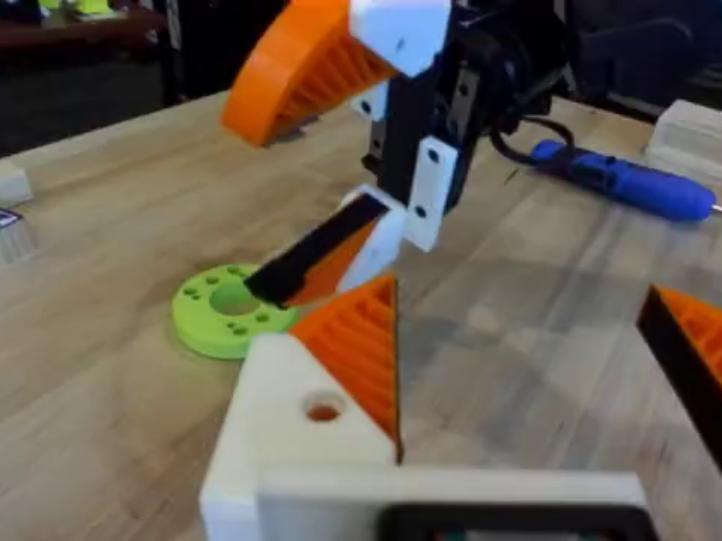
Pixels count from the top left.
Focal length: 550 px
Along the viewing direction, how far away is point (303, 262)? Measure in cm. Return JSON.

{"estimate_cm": 27.3}

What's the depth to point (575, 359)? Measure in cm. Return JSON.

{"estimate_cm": 40.6}

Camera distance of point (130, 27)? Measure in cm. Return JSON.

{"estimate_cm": 140.7}

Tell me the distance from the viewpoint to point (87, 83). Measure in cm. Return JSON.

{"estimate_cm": 273.8}

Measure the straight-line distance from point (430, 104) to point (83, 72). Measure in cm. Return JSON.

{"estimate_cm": 310.0}

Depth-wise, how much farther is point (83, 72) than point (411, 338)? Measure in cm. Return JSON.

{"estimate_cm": 243.9}

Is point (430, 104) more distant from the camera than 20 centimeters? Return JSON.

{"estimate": true}

